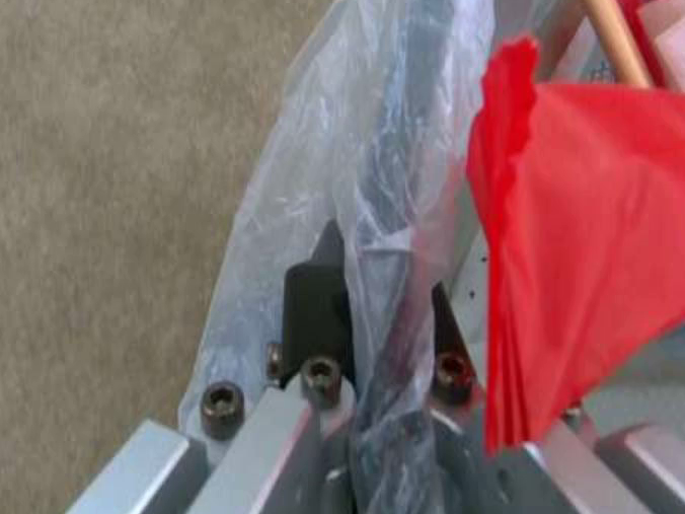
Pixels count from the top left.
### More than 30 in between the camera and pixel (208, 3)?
No

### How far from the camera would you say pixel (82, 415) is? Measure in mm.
About 340 mm.

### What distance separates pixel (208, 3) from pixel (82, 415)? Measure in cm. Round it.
Approximately 29 cm.

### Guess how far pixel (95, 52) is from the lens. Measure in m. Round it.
Roughly 0.42 m.

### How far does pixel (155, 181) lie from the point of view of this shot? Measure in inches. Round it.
Maybe 16 in.

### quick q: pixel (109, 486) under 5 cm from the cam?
No

